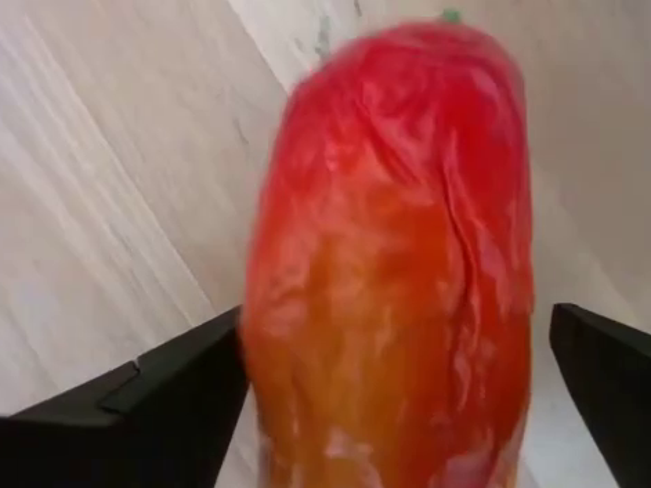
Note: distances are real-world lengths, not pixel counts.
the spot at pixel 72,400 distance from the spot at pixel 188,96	86 mm.
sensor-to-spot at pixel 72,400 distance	64 mm.
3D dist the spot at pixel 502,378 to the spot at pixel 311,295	36 mm.
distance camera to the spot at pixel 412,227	73 mm.
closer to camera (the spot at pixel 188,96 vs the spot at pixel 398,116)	The spot at pixel 398,116.
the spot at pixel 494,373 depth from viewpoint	74 mm.
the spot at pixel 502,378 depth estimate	74 mm.
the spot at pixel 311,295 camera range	77 mm.
